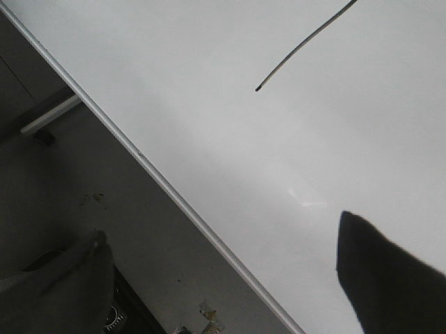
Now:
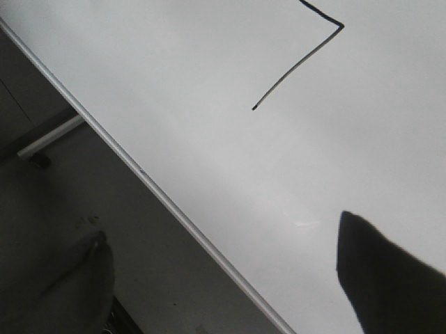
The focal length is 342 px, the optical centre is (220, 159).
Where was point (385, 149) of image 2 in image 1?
[397, 137]
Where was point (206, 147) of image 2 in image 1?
[206, 130]
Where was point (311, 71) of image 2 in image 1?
[319, 50]
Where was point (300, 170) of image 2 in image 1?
[305, 157]
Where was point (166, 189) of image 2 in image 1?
[165, 173]
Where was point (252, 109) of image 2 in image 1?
[256, 90]
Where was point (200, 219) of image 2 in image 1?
[200, 205]
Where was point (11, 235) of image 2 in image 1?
[17, 212]
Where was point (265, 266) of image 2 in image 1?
[266, 254]
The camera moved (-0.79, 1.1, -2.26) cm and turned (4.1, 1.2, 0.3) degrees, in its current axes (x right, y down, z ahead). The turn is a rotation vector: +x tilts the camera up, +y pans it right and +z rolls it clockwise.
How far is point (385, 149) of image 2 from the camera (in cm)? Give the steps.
In image 1: (397, 137)
Lens distortion: small
Without the rotation = (397, 137) rotated by (-4.1, -1.2, -0.3) degrees = (388, 161)
Shift in y = 161 - 149 = 12 px
Pixels from centre = 161 - 159 = 2 px
Depth = (focal length * move down - pixels from centre * move ahead) / shift = (342 * 1.1 - 2 * (-2.26)) / 12 = (376.2 - (-4.52)) / 12 = 380.72 / 12 = 31.7 cm
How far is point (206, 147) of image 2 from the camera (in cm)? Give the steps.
In image 1: (206, 130)
Lens distortion: small
Without the rotation = (206, 130) rotated by (-4.1, -1.2, -0.3) degrees = (199, 155)
Shift in y = 155 - 147 = 8 px, too small to triangulate
Depth by eye ≈ 44.6 cm
